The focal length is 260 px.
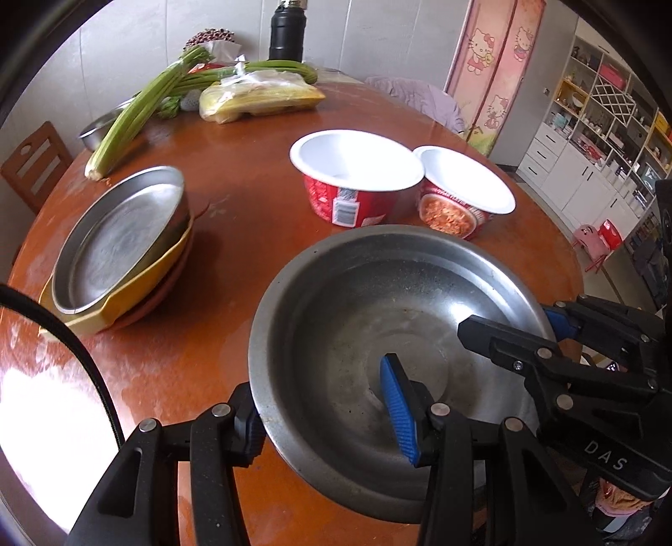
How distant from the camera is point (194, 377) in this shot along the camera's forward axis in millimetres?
133

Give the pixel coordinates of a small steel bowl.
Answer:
[100,129]

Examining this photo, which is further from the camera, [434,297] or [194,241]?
[194,241]

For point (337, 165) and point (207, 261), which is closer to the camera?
point (207, 261)

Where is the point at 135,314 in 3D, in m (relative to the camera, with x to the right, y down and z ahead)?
(-0.118, 0.012, 0.120)

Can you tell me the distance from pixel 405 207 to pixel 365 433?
0.208 m

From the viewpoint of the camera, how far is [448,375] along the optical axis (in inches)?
5.25

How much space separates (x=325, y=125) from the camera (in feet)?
1.130

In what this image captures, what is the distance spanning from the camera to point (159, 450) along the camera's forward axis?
2.13 inches

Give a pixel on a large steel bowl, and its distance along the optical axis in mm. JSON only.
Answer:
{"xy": [378, 335], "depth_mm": 143}

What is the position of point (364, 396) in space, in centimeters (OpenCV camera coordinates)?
(1.6, 5.2, 12.4)

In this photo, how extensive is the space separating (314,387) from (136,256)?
0.150 metres

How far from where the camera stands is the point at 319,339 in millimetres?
129

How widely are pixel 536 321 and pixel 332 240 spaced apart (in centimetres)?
11.7

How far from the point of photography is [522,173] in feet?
7.118

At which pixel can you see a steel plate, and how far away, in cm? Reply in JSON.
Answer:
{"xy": [122, 234], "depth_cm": 15.2}

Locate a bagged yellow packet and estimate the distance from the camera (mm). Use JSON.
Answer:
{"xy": [259, 100], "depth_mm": 316}

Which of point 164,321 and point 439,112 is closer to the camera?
point 164,321

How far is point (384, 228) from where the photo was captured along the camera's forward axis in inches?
5.46

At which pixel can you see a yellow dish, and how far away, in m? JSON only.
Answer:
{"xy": [138, 286], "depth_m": 0.108}

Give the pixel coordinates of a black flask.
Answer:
(286,32)

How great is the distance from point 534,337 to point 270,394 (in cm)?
11.4

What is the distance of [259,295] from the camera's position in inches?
6.64
